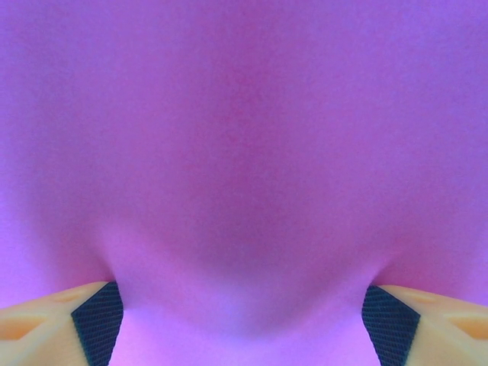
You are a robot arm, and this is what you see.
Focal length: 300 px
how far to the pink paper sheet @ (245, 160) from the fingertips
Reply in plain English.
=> Something like 4.6 cm.
